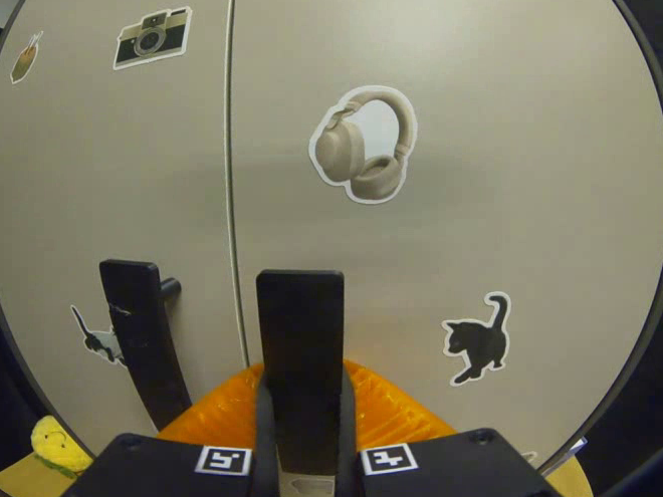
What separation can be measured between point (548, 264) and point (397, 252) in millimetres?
79

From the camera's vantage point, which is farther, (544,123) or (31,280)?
(31,280)

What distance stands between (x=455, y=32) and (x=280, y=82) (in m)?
0.087

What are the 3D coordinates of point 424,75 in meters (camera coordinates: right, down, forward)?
(0.042, -0.082, 0.115)

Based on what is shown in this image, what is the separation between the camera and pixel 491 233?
0.130 meters

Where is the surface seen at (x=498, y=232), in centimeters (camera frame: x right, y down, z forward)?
(7.5, -0.6, 12.9)

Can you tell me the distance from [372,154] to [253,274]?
0.257 feet

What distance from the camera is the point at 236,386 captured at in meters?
0.115

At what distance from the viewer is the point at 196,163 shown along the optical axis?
0.132 meters

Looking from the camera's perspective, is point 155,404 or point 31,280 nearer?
point 155,404

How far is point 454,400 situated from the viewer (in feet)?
0.496

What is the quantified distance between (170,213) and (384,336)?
0.395 ft

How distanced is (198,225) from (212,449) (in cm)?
11.0

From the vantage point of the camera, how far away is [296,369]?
0.110 metres

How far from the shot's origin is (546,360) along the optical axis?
0.469ft

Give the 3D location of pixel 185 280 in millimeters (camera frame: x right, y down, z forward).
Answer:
(-71, 19, 145)

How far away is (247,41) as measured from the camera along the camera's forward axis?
11.6 cm

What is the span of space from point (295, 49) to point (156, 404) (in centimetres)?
20.2

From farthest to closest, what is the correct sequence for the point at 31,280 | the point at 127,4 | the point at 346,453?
1. the point at 31,280
2. the point at 127,4
3. the point at 346,453

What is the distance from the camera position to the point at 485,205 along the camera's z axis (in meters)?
0.127

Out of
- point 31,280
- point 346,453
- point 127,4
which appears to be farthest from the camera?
point 31,280

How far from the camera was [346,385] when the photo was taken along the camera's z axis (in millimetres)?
114
